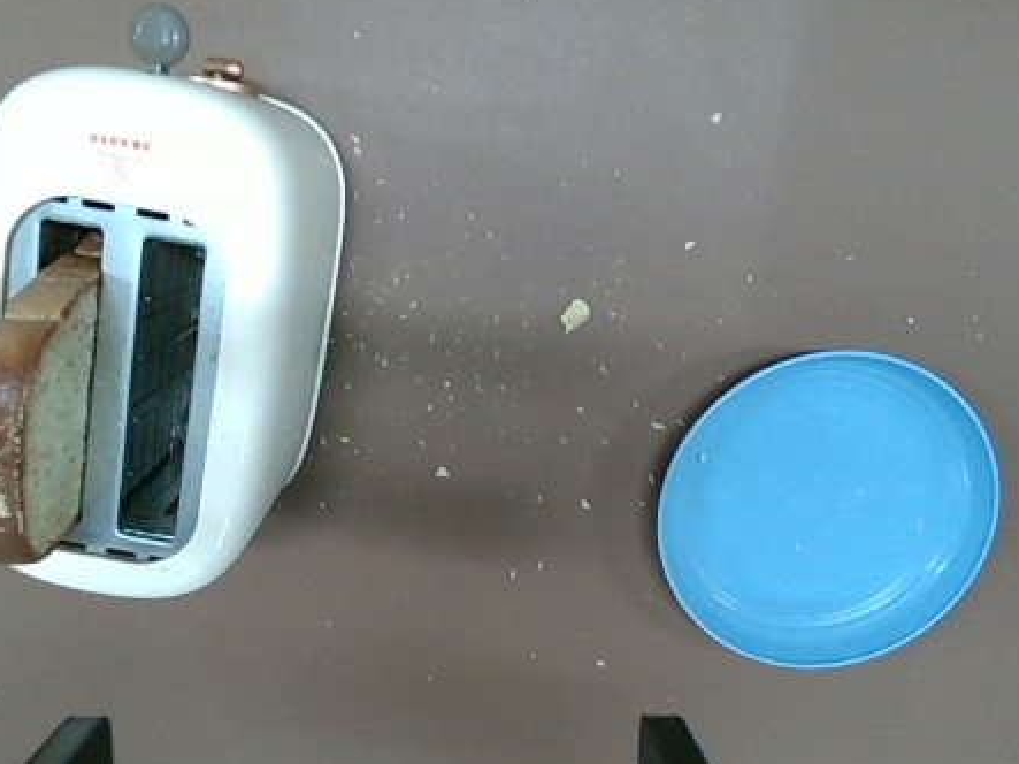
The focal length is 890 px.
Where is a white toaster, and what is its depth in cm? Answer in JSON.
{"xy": [256, 330], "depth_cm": 36.1}
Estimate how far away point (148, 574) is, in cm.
38.3
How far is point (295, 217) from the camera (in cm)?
36.6
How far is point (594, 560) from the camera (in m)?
0.552
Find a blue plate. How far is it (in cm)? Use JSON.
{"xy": [831, 505], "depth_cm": 53.5}
